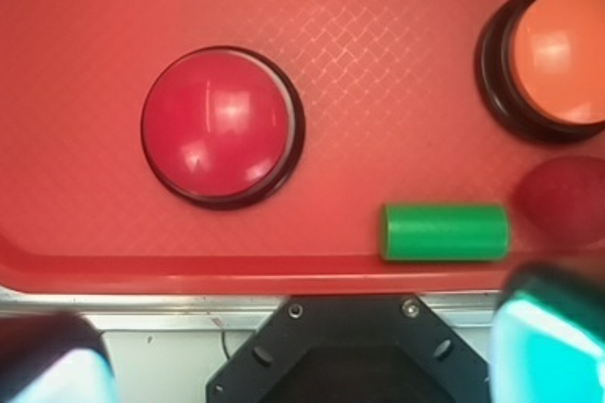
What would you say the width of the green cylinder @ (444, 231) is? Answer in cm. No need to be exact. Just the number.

3

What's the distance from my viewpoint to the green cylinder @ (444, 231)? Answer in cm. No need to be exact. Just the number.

26

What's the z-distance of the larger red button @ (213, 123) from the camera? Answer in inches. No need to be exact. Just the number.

10

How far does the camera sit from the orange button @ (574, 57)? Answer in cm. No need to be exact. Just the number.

25

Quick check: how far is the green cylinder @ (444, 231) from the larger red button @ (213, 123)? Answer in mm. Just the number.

127

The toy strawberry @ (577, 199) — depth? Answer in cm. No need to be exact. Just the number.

26

